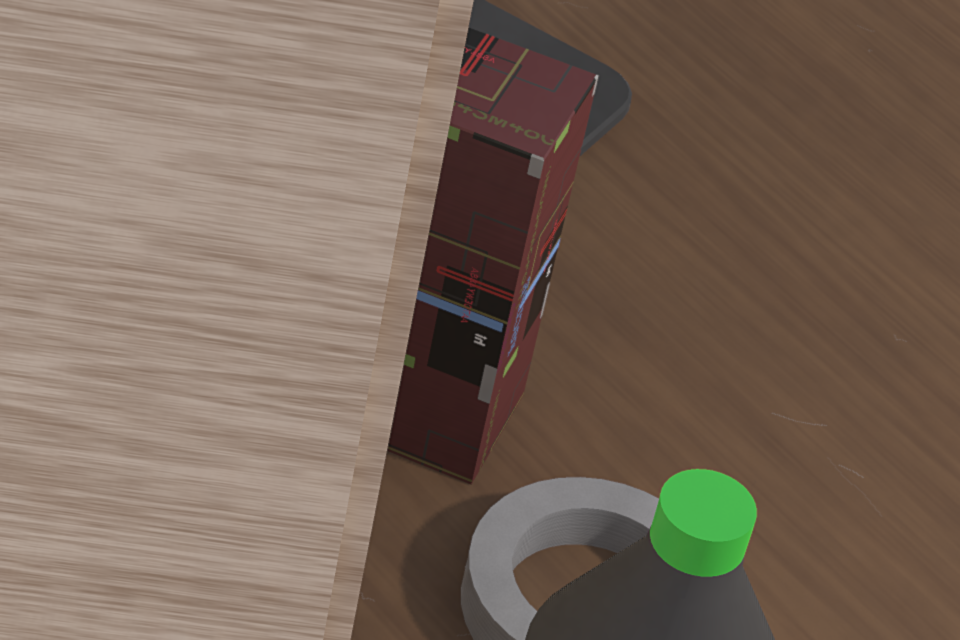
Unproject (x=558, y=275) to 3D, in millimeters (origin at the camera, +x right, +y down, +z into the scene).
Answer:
(39, -22, 1398)

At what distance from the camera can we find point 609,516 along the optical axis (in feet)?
4.109

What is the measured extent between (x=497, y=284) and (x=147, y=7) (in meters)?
0.557

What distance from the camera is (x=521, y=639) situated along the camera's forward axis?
3.894 feet

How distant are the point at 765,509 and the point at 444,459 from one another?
152 millimetres

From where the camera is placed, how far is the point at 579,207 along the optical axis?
1439 millimetres

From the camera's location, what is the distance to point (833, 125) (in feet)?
4.998

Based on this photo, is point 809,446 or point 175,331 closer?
point 175,331

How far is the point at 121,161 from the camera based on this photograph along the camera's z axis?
27.01 inches

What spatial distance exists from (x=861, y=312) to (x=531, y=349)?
0.203 metres

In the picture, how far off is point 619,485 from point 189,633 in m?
0.482

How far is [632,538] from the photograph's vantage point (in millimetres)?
1256

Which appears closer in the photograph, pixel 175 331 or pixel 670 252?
pixel 175 331

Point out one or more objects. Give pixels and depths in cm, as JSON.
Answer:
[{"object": "box", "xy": [489, 251], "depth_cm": 119.2}]

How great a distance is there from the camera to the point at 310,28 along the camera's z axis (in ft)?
2.155

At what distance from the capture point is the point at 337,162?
26.93 inches

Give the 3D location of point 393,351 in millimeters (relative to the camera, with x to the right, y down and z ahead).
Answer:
(-23, 8, 731)

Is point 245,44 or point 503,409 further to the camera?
point 503,409
